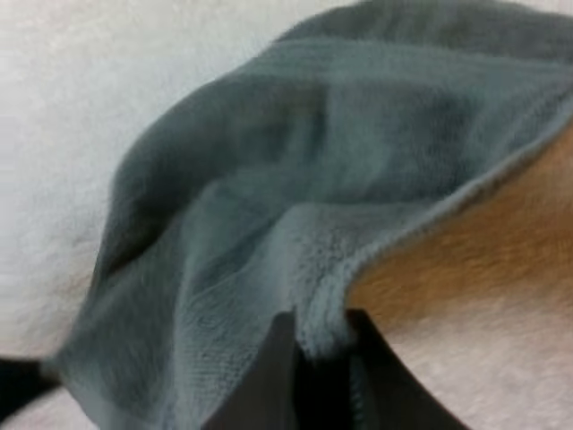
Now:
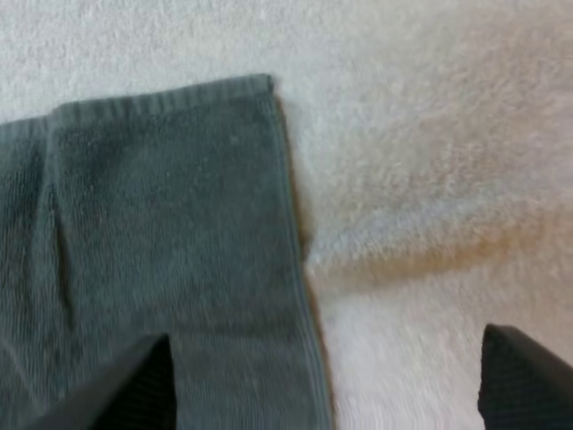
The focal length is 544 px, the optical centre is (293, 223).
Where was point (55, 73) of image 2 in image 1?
[145, 47]
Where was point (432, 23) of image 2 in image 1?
out of view
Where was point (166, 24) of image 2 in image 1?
out of view
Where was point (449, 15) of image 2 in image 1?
out of view
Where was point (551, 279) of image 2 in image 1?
out of view
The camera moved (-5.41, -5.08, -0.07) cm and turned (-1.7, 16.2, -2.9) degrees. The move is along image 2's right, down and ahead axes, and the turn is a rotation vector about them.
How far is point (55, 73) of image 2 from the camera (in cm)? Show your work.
In image 1: (145, 47)
Lens distortion: small
With the camera's turn undone = (145, 47) rotated by (1.7, -16.2, 2.9) degrees = (-31, -8)
Shift in x = -31 - 55 = -86 px
Pixels from centre = -31 - 293 = -324 px
Depth = (focal length * move right - pixels from centre * move ahead) / shift = (544 * (-5.41) - (-324) * (-0.07)) / (-86) = (-2943.04 - 22.68) / (-86) = -2965.72 / (-86) = 34.5 cm
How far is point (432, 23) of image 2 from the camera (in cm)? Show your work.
In image 1: out of view, so can't triangulate
Depth by eye: about 32.1 cm
